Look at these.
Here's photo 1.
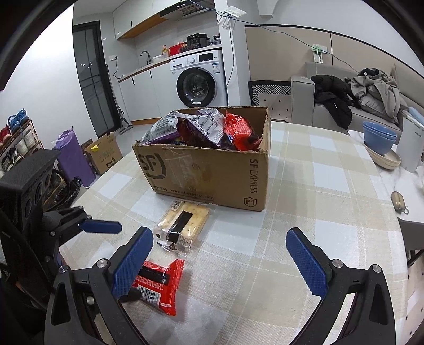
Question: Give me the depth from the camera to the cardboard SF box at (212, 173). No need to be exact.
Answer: About 0.2 meters.

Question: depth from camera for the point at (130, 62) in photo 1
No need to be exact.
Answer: About 2.0 meters.

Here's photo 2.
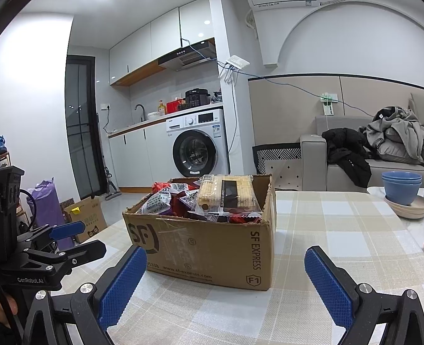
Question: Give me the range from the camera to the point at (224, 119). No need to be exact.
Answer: About 2.0 meters.

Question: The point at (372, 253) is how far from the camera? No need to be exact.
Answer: About 0.2 meters.

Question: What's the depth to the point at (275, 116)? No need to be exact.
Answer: About 2.3 meters.

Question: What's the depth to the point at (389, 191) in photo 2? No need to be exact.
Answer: About 0.5 meters.

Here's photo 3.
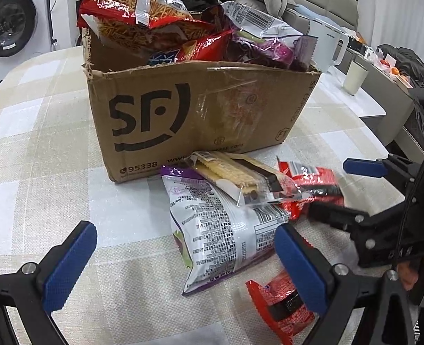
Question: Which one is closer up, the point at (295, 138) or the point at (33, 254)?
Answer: The point at (33, 254).

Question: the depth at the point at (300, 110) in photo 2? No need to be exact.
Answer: About 2.1 meters.

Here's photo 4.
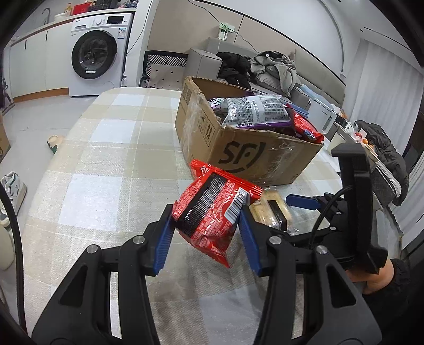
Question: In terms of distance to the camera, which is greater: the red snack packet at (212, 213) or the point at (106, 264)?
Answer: The red snack packet at (212, 213).

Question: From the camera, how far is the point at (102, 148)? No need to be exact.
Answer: About 0.3 meters.

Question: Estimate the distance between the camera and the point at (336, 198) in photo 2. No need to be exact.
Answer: About 0.5 meters.

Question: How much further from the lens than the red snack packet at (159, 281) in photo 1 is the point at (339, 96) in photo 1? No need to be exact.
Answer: About 1.0 meters.

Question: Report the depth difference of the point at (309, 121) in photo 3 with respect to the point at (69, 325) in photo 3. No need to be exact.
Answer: About 0.2 meters.

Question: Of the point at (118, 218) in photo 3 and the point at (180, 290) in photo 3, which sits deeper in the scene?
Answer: The point at (118, 218) in photo 3.

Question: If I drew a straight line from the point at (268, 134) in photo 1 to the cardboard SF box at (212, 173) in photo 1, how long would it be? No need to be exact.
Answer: About 0.1 meters.

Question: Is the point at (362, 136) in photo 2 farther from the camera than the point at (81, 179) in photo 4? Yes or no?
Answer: Yes.

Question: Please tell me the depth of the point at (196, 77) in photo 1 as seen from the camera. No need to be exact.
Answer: About 1.7 meters.

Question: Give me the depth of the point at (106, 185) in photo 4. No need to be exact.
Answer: About 0.2 meters.

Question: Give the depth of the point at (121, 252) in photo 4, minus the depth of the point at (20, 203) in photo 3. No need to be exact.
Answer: -0.1 meters.

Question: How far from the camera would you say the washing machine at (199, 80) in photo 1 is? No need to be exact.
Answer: About 1.7 meters.

